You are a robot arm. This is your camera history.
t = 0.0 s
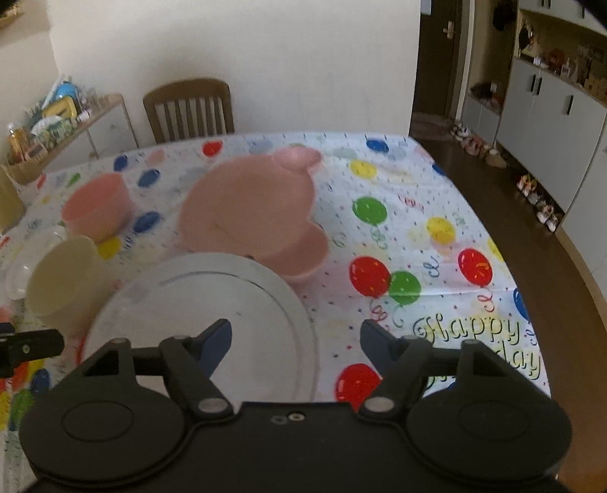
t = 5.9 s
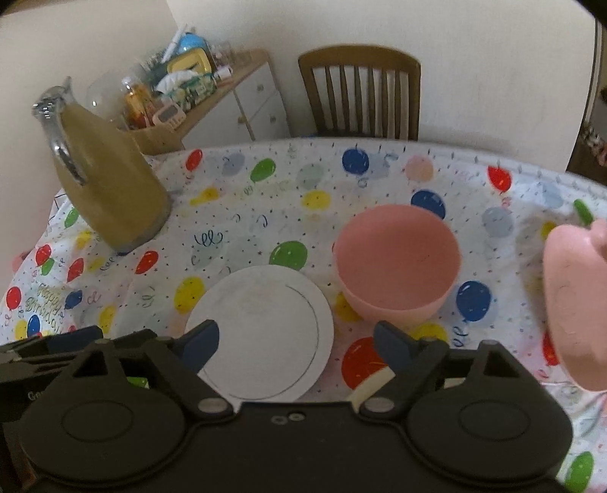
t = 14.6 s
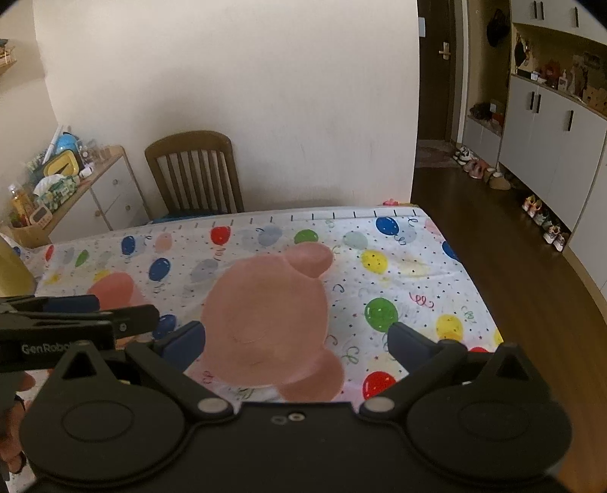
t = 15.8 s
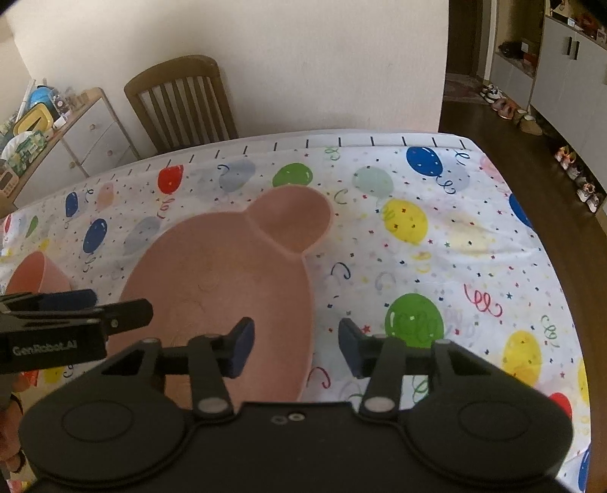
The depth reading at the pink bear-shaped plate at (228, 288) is 9 inches.
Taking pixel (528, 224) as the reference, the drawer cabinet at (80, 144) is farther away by 20 inches.
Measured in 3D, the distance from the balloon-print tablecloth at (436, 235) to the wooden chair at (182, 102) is 40 inches.
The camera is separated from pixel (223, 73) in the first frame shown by 37 inches.
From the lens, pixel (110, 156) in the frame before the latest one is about 39 inches away.
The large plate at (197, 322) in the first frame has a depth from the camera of 10 inches.
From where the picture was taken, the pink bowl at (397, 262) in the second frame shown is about 11 inches away.
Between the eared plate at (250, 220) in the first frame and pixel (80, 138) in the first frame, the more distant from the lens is pixel (80, 138) in the first frame.
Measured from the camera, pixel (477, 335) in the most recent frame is 7 inches away.
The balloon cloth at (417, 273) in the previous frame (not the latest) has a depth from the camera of 15 inches.
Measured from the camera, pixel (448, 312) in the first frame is 9 inches away.
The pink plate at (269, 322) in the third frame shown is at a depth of 14 inches.
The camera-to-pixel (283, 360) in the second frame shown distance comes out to 10 inches.
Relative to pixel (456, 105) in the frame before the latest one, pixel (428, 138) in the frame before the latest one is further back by 14 inches.
